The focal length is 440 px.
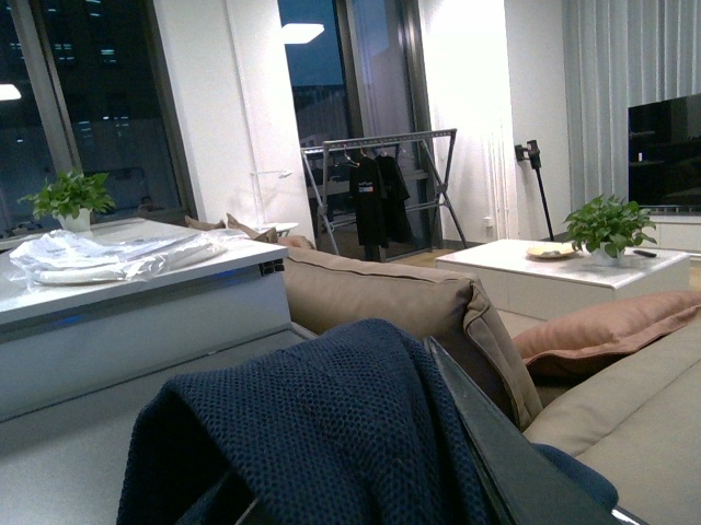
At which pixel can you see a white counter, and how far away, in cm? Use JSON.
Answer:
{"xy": [131, 296], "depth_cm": 58.1}

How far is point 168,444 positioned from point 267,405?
2.9 cm

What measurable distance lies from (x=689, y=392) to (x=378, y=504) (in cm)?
69.3

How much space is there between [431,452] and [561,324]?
3.535 feet

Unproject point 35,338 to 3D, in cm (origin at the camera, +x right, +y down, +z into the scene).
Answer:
(-38.5, 8.6, 52.9)

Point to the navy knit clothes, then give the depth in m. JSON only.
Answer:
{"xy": [318, 428], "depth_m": 0.068}

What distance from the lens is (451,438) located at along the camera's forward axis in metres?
0.070

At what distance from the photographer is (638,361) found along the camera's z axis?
2.321 feet

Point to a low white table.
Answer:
[560, 273]

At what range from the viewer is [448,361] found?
8.8 cm

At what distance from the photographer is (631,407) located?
580mm

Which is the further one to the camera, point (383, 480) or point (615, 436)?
point (615, 436)

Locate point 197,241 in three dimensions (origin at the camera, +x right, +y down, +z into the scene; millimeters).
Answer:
(-240, -43, 686)

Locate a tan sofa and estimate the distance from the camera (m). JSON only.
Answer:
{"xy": [385, 296], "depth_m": 0.736}

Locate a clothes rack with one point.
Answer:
(380, 141)

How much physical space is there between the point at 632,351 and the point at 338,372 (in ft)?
2.869

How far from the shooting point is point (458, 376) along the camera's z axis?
82 millimetres

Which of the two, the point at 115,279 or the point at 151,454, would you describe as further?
the point at 115,279

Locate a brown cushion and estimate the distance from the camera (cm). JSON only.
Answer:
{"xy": [613, 327], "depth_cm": 88.0}

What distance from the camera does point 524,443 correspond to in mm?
68

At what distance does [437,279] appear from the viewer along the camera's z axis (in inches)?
26.63

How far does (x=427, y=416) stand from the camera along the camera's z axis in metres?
0.073

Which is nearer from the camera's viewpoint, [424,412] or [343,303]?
[424,412]
